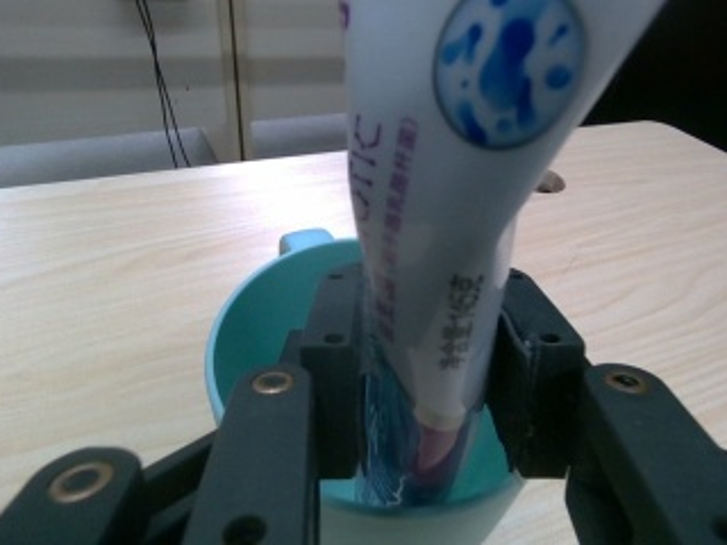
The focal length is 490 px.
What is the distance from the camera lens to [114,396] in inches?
8.68

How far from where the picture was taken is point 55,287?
27.0 centimetres

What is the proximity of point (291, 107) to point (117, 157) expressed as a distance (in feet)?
1.618

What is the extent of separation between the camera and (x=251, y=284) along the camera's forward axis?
0.440 feet

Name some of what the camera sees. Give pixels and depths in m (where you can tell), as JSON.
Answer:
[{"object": "teal cup", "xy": [260, 319], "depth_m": 0.134}, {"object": "white toothpaste tube", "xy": [450, 191]}]

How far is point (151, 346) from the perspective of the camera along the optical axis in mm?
244

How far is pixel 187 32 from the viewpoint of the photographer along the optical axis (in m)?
1.187

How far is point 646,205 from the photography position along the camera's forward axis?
399 mm

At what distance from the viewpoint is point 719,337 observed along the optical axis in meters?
0.282

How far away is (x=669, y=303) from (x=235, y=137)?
1289mm

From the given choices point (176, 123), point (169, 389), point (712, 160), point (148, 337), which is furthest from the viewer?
point (176, 123)

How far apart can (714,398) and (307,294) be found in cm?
22.5

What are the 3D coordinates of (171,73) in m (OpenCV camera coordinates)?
(-0.476, -0.494, 1.230)

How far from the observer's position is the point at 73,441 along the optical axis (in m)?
0.202

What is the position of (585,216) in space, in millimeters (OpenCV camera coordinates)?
(171, -43, 375)

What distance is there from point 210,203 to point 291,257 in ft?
0.745

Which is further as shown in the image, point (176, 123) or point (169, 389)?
point (176, 123)

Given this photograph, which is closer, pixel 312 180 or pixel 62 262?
pixel 62 262
